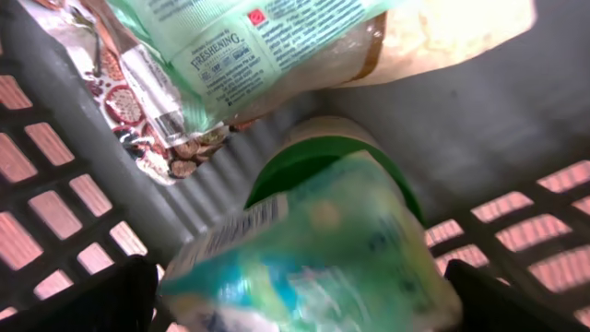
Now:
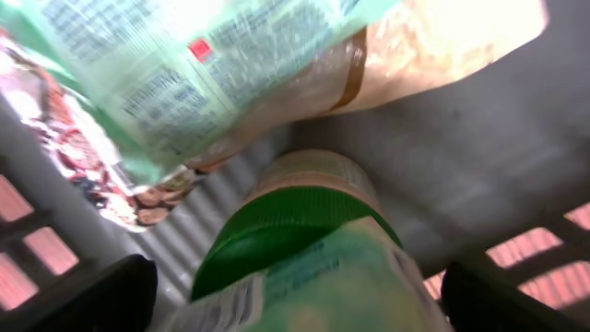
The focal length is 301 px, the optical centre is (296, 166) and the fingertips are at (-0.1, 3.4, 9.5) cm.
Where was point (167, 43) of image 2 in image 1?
[229, 10]
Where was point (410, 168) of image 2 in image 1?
[412, 138]
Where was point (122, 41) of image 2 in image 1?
[191, 3]
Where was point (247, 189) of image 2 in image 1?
[268, 151]
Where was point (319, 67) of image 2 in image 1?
[344, 43]
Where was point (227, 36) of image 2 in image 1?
[278, 9]
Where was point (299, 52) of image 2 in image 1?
[336, 26]
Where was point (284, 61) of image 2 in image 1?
[323, 32]
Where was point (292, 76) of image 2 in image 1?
[328, 47]
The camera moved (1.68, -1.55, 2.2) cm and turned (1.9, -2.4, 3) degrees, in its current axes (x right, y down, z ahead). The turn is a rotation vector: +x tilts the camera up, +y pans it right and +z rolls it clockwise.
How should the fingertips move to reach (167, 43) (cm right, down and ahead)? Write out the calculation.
Same point in image 1: (229, 10)
Lens distortion: small
Without the rotation = (229, 10) rotated by (-1.9, 2.4, -3) degrees = (235, 27)
Shift in x = 235 − 167 = 68 px
Pixels from centre = 235 − 296 = -61 px
Depth = (focal length × move right − pixels from centre × move ahead) ÷ shift = (301 × 1.68 − (-61) × 2.2) ÷ 68 = (505.68 − (-134.2)) ÷ 68 = 639.88 ÷ 68 = 9.4 cm
Right of the camera = (x − centre x) × depth ÷ focal length = (167 − 296) × 9.4 ÷ 301 = -4.0 cm
Down from the camera = (y − centre y) × depth ÷ focal length = (43 − 166) × 9.4 ÷ 301 = -3.8 cm
Offset = (right, down, depth) − fingertips = (-4.0, -3.8, 9.4) − (-0.1, 3.4, 9.5) = (-3.9, -7.2, -0.1) cm
Would the fingertips close on that exact spot? no
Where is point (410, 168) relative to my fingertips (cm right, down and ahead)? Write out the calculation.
Same point in image 1: (412, 138)
Lens distortion: small
Without the rotation = (412, 138) rotated by (-1.9, 2.4, -3) degrees = (425, 141)
Shift in y = 141 − 168 = -27 px
Pixels from centre = 141 − 166 = -25 px
Depth = (focal length × move down − pixels from centre × move ahead) ÷ shift = (301 × (-1.55) − (-25) × 2.2) ÷ (-27) = (-466.55 − (-55)) ÷ (-27) = -411.55 ÷ (-27) = 15.2 cm
Right of the camera = (x − centre x) × depth ÷ focal length = (410 − 296) × 15.2 ÷ 301 = 5.8 cm
Down from the camera = (y − centre y) × depth ÷ focal length = (168 − 166) × 15.2 ÷ 301 = 0.1 cm
Offset = (right, down, depth) − fingertips = (5.8, 0.1, 15.2) − (-0.1, 3.4, 9.5) = (5.9, -3.3, 5.7) cm
Would the fingertips close on that exact spot? no
